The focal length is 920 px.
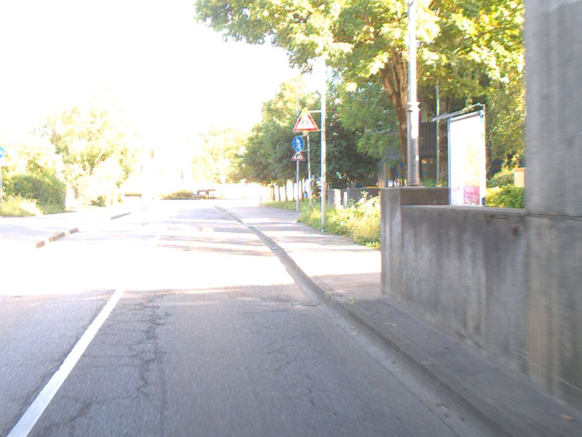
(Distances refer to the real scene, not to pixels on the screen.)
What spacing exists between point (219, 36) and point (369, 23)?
13.0ft

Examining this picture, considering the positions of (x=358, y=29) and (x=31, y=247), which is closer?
(x=358, y=29)

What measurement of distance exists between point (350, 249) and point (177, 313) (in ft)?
36.5

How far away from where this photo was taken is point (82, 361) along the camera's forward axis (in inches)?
331

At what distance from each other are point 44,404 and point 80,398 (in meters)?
0.30

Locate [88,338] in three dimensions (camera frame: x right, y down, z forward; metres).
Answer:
(-2.11, 1.20, 9.47)

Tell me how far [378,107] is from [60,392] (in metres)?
45.9

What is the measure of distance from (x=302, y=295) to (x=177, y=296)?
1.96m

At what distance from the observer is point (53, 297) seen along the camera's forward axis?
13397mm

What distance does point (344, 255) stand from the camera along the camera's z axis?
65.9 ft

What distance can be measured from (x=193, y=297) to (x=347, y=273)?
3456mm

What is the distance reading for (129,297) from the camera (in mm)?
13108

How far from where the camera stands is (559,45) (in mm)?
6345

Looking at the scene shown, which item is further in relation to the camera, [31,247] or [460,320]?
[31,247]

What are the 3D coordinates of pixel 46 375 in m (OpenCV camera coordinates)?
(-2.09, 1.28, 7.75)

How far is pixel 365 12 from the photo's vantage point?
62.8 feet

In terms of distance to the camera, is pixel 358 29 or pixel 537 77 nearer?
pixel 537 77

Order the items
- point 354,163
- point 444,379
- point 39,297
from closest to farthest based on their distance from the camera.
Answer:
point 444,379, point 39,297, point 354,163

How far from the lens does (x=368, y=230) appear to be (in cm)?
2471

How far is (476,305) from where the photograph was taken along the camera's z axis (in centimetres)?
836

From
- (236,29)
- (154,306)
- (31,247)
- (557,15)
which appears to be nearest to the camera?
(557,15)

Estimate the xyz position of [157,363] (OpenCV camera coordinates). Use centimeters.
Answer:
(-121, 126, 831)

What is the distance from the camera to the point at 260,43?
2397 centimetres
